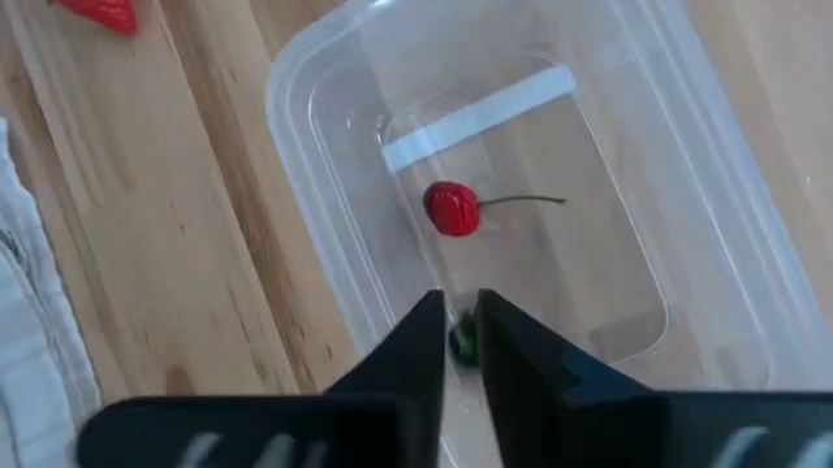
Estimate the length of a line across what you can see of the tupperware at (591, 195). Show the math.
True size ≈ 17.3 cm
Edge pixels: (297, 195), (768, 195)
Size in pixels = 768 - 297 = 471 px
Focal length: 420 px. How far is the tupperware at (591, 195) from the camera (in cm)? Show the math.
Depth = focal length · true size / size in pixels = 420 · 17.3 / 471 = 15.4 cm
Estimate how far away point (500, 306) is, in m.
0.093
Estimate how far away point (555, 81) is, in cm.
16.9
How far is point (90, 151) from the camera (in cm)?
22.0
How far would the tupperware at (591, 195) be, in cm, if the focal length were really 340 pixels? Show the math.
Depth = focal length · true size / size in pixels = 340 · 17.3 / 471 = 12.5 cm
